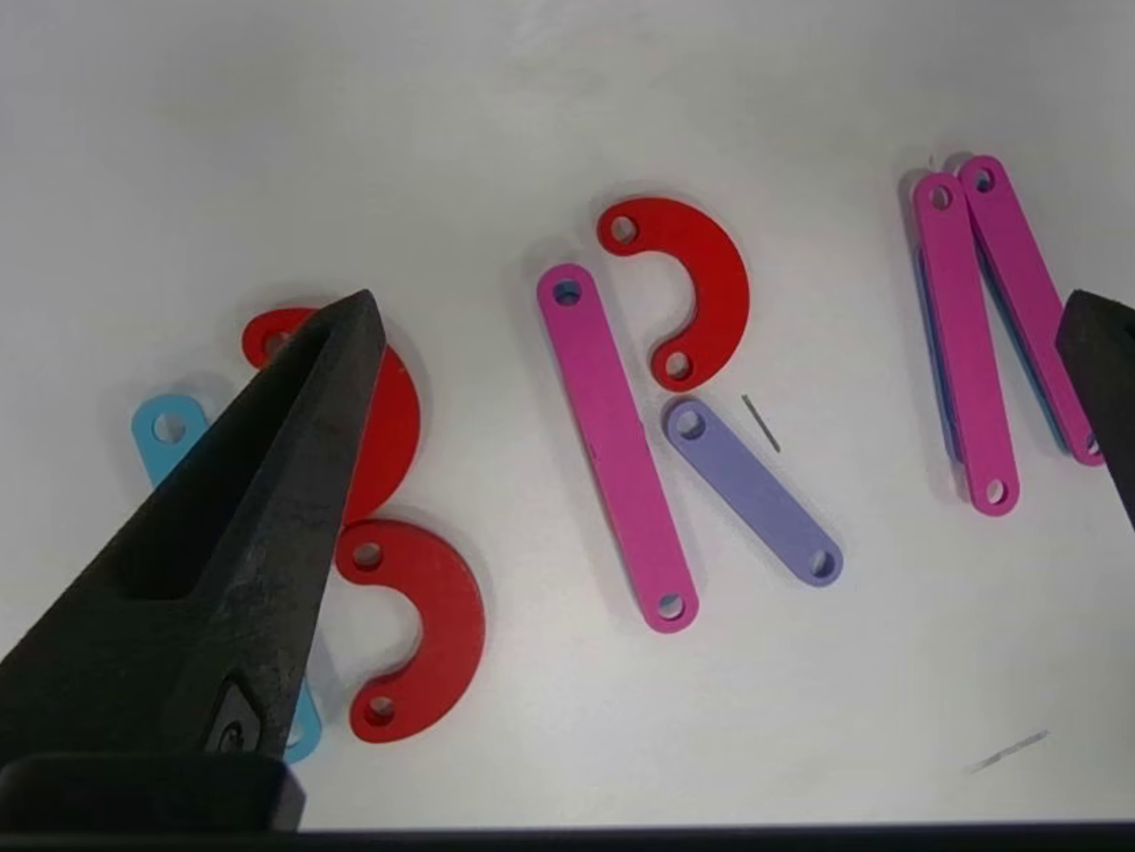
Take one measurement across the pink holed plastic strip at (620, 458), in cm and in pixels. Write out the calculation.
True size ≈ 13.1 cm
Opposite edges: (557, 266), (677, 629)
Size in pixels = sqrt((677 - 557)^2 + (629 - 266)^2) = 382 px
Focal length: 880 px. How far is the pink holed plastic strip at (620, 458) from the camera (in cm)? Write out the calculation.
Distance = focal length * true size / size in pixels = 880 * 13.1 / 382 = 30.2 cm
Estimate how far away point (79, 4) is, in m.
0.27
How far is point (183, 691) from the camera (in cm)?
6.9
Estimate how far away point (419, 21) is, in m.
0.29
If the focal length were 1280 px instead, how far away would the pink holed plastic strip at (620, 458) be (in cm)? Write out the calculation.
Distance = focal length * true size / size in pixels = 1280 * 13.1 / 382 = 43.9 cm
